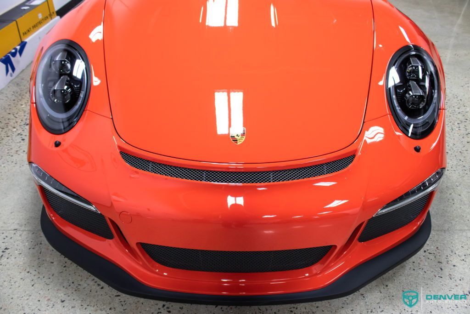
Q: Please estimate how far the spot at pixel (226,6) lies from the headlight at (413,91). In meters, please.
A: 1.05 m
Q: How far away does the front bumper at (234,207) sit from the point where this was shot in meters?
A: 2.67 m
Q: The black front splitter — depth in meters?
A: 2.94 m
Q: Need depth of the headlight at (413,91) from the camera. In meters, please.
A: 3.05 m
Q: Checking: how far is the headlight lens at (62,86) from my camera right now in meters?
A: 3.06 m
